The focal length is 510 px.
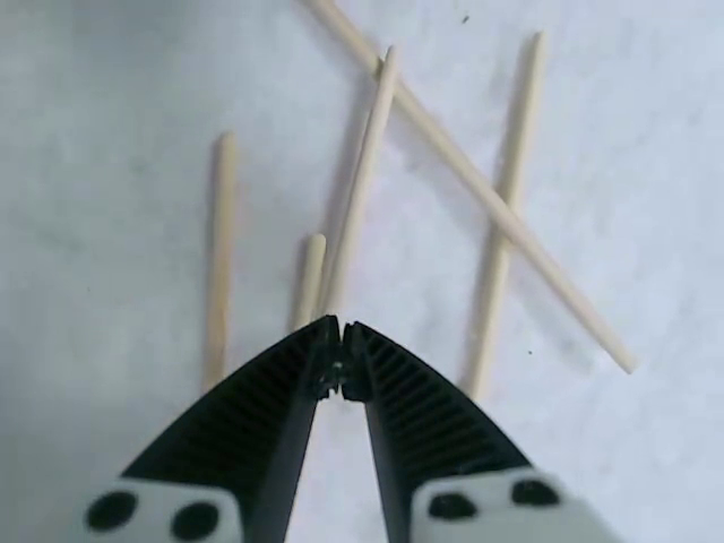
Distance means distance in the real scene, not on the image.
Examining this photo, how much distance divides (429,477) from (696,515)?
0.134 metres

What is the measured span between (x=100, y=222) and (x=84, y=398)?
0.055 metres

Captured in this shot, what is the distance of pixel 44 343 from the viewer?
0.526ft

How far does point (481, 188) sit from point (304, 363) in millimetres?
83

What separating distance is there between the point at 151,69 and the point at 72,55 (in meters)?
0.024

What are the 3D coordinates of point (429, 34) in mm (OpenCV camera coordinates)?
(23, -71, 160)

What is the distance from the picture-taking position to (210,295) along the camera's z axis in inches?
6.32

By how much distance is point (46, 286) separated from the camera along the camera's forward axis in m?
0.160

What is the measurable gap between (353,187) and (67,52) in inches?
3.85

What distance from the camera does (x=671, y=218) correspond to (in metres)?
0.161

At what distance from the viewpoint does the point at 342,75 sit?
0.526 ft

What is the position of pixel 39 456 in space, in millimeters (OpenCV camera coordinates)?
(-99, 60, 161)

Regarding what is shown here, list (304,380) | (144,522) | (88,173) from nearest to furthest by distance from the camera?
(144,522)
(304,380)
(88,173)

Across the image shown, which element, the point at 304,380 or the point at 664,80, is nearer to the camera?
the point at 304,380

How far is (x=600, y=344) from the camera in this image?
0.162m

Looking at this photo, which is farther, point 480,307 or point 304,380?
point 480,307

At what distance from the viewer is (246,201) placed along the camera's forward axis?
16.1cm

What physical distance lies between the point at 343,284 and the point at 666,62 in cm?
12.2

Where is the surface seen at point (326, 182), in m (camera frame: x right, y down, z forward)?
(-0.009, -0.026, 0.161)

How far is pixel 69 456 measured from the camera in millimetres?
161

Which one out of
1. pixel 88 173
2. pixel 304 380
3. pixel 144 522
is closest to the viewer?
pixel 144 522

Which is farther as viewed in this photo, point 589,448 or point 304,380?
point 589,448

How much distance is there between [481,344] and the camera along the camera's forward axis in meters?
0.161
